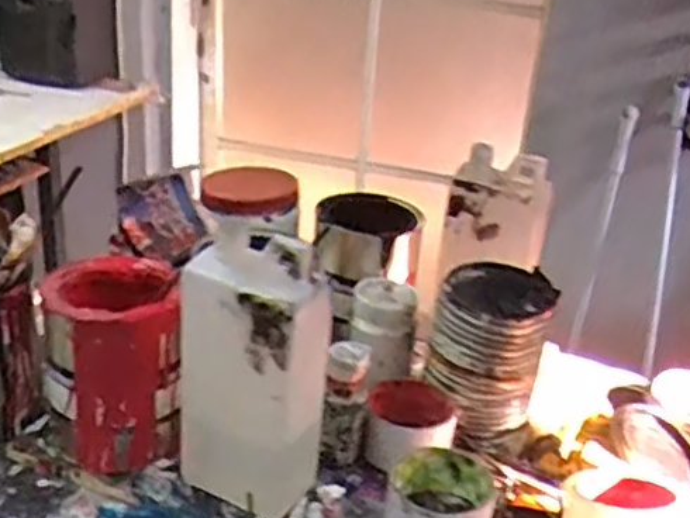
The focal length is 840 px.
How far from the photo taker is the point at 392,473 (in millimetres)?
661

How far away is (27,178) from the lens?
2.07 meters

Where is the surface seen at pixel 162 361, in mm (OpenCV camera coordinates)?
(-143, 81, 661)

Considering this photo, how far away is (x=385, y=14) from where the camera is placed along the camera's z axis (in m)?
2.28

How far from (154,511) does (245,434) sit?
103mm

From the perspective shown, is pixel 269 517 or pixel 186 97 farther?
pixel 186 97

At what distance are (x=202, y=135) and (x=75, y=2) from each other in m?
0.50

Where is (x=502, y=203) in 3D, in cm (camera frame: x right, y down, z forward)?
(15.0, -5.3, 79.6)

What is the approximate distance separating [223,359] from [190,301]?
48 mm

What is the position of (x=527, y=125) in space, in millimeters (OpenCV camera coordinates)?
(454, -329, 2083)

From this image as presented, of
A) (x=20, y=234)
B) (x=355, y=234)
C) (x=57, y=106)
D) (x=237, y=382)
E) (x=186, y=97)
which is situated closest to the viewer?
(x=237, y=382)

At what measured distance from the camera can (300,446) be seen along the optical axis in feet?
2.05

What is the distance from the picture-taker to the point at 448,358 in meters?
0.73

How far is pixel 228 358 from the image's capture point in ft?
1.98

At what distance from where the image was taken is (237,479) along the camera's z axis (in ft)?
2.11

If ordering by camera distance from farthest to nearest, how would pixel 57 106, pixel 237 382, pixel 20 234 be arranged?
1. pixel 57 106
2. pixel 20 234
3. pixel 237 382

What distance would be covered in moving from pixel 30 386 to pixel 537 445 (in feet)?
1.45

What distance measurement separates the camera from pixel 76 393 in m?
0.65

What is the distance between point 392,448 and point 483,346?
0.390 feet

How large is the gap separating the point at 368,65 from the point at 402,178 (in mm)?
334

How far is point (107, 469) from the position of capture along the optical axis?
67.3 centimetres

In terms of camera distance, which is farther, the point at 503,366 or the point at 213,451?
the point at 503,366

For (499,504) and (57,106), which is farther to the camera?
(57,106)
